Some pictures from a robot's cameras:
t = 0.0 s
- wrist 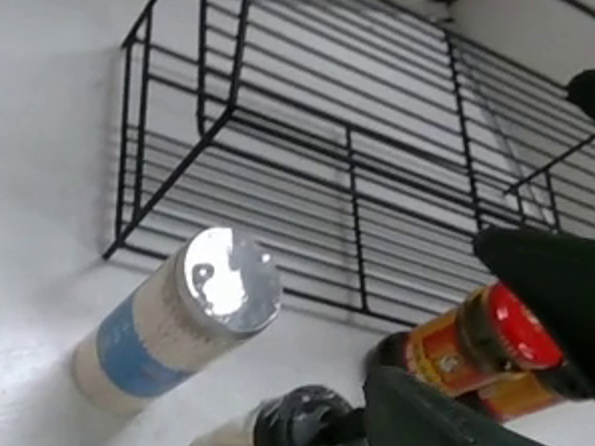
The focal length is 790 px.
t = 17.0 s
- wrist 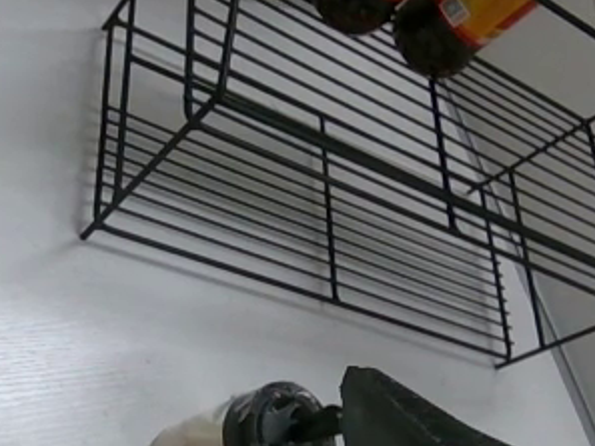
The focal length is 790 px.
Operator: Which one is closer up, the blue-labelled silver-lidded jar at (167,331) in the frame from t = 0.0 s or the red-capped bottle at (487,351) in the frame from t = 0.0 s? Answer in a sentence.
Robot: In the comparison between the blue-labelled silver-lidded jar at (167,331) in the frame from t = 0.0 s and the red-capped bottle at (487,351) in the frame from t = 0.0 s, the closer to the camera is the blue-labelled silver-lidded jar.
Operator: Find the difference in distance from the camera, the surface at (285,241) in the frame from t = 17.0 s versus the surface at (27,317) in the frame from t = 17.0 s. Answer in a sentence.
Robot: Subtracting the depth of the surface at (27,317) in the frame from t = 17.0 s from that of the surface at (285,241) in the frame from t = 17.0 s gives 7.1 inches.
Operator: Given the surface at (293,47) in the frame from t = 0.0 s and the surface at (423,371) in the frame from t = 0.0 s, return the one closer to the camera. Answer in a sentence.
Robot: Weighing the surface at (293,47) in the frame from t = 0.0 s against the surface at (423,371) in the frame from t = 0.0 s for camera distance, the nearer is the surface at (423,371) in the frame from t = 0.0 s.
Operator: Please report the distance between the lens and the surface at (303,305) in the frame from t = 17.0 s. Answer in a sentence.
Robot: The camera is separated from the surface at (303,305) in the frame from t = 17.0 s by 24.6 inches.
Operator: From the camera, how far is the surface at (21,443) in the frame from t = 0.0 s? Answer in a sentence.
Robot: The range from the camera to the surface at (21,443) in the frame from t = 0.0 s is 16.8 inches.
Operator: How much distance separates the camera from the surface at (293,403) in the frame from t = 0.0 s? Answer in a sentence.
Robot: The camera is separated from the surface at (293,403) in the frame from t = 0.0 s by 16.6 inches.
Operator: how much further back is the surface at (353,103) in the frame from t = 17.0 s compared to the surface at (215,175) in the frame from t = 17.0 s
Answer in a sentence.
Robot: The range offset of the surface at (353,103) in the frame from t = 17.0 s beyond the surface at (215,175) in the frame from t = 17.0 s is 6.5 inches.
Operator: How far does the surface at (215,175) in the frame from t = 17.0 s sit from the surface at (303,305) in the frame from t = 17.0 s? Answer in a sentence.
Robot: As the crow flies, the surface at (303,305) in the frame from t = 17.0 s to the surface at (215,175) in the frame from t = 17.0 s is 4.9 inches.
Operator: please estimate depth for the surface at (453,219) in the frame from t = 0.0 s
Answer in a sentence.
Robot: The distance between the lens and the surface at (453,219) in the frame from t = 0.0 s is 30.7 inches.
